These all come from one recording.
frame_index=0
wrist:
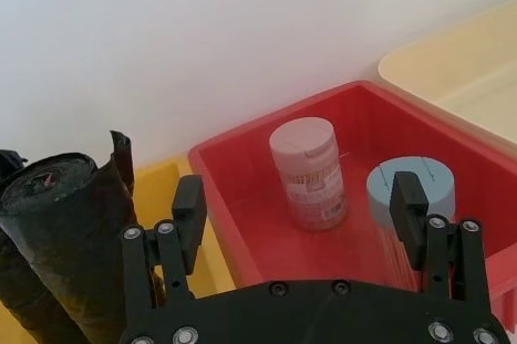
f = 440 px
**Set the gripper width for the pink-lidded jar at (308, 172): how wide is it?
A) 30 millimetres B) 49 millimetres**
B

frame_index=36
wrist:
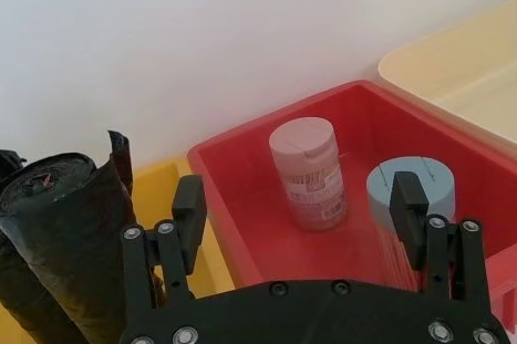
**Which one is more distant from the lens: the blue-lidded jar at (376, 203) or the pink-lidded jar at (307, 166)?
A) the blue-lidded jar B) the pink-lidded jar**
B

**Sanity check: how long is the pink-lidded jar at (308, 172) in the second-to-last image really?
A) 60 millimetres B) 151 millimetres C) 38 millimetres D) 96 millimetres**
D

